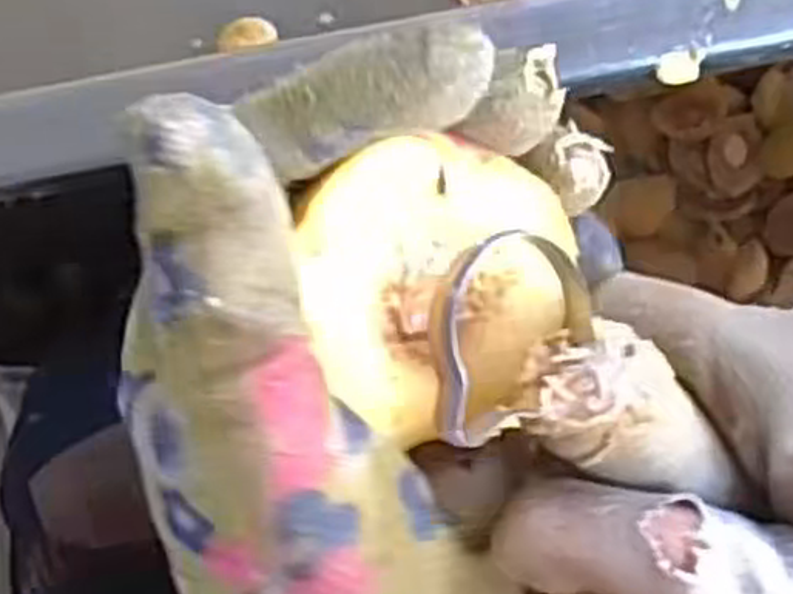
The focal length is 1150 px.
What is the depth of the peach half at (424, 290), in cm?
20.7
